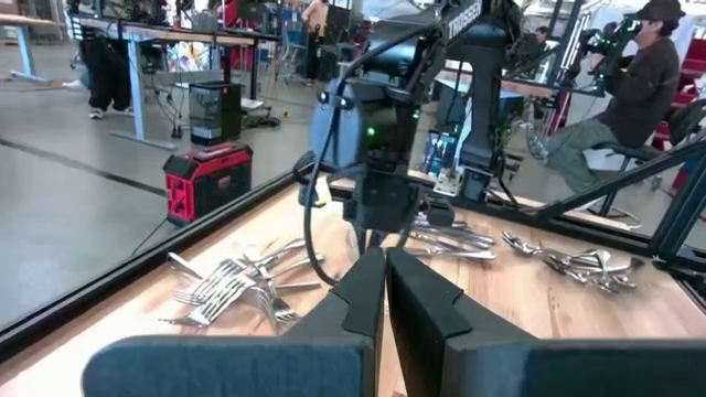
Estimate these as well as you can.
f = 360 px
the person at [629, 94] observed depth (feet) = 6.0
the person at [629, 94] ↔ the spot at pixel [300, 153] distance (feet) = 8.1
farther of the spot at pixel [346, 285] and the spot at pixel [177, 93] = spot at pixel [177, 93]
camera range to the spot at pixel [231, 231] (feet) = 1.8
